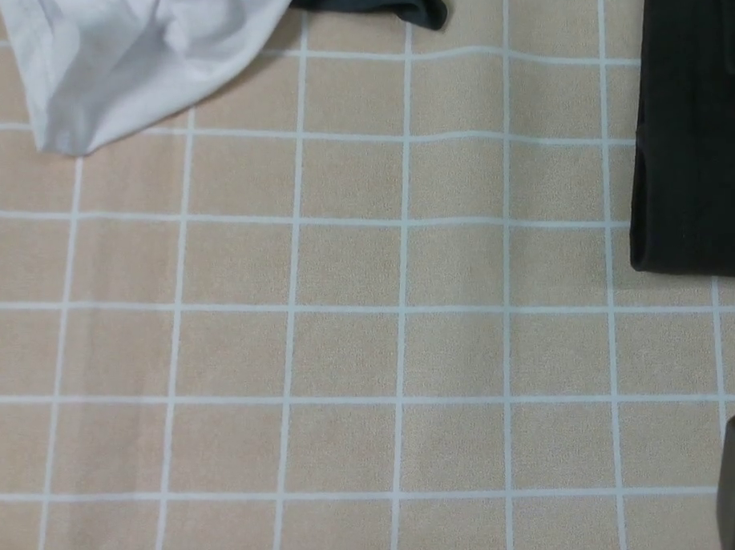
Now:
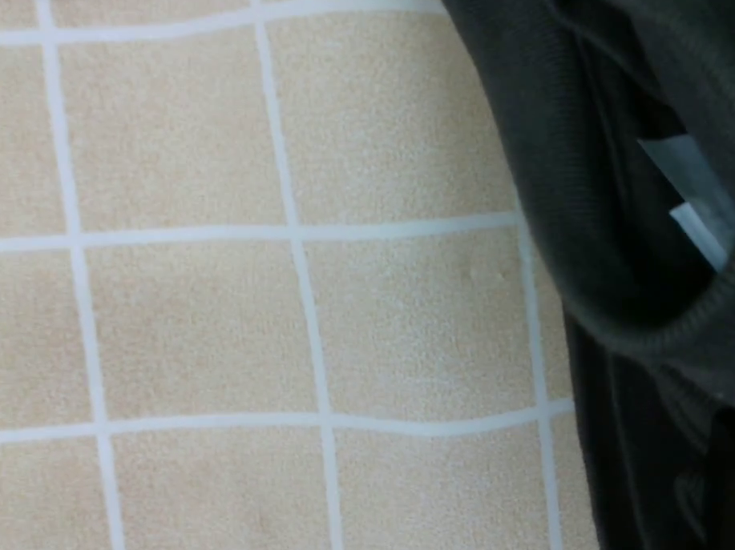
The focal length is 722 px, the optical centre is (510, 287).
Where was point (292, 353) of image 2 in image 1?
[489, 200]
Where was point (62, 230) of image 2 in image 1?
[402, 137]
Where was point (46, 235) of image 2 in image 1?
[395, 138]
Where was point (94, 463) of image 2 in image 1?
[396, 239]
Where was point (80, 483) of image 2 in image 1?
[388, 247]
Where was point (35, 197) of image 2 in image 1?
[393, 122]
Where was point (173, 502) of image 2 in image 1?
[427, 262]
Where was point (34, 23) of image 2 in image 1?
[405, 57]
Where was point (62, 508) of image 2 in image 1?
[378, 258]
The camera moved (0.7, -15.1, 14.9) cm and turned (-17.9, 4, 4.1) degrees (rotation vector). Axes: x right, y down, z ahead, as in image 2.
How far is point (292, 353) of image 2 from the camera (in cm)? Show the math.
Same point in image 1: (489, 200)
Lens distortion: small
Corrected for the turn = (489, 200) rotated by (17.9, -4, -4.1) degrees = (418, -43)
Disparity in y = -43 - 353 = -396 px
Pixels from centre = -43 - 287 = -330 px
Depth = (focal length × move down - pixels from centre × move ahead) / disparity = (722 × (-15.1) - (-330) × 14.9) / (-396) = (-10902.2 - (-4917)) / (-396) = -5985.2 / (-396) = 15.1 cm
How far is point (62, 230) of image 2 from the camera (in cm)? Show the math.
Same point in image 1: (402, 137)
Lens distortion: small
Corrected for the turn = (402, 137) rotated by (17.9, -4, -4.1) degrees = (312, -116)
Disparity in y = -116 - 230 = -346 px
Pixels from centre = -116 - 287 = -403 px
Depth = (focal length × move down - pixels from centre × move ahead) / disparity = (722 × (-15.1) - (-403) × 14.9) / (-346) = (-10902.2 - (-6004.7)) / (-346) = -4897.5 / (-346) = 14.2 cm
